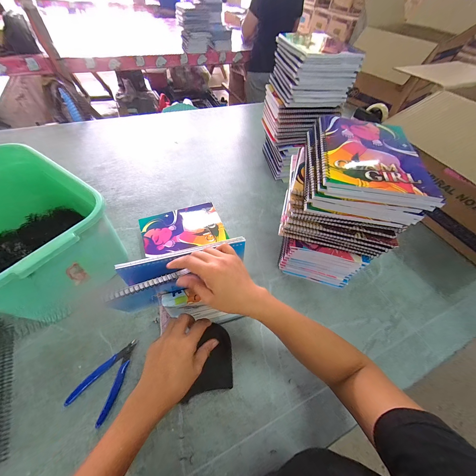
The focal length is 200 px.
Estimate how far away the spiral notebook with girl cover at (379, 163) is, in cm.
31.8
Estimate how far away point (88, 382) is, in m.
0.351
